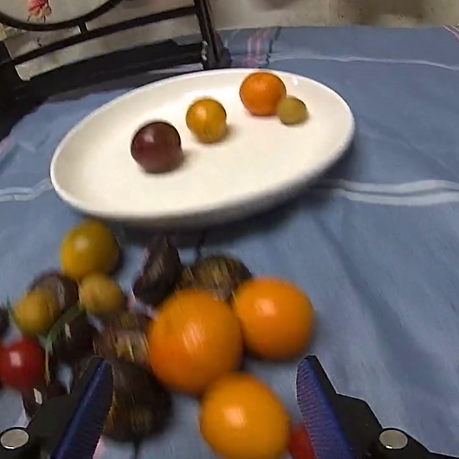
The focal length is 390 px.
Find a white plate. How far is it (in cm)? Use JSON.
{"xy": [264, 162], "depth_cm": 29.6}
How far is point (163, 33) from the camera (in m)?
1.054
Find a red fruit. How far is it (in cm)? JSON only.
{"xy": [299, 446], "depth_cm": 13.3}
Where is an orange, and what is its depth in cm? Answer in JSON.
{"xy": [195, 335], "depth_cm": 15.1}
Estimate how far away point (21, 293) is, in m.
0.256
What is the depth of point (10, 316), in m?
0.242
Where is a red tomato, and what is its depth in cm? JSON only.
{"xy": [21, 360], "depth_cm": 18.5}
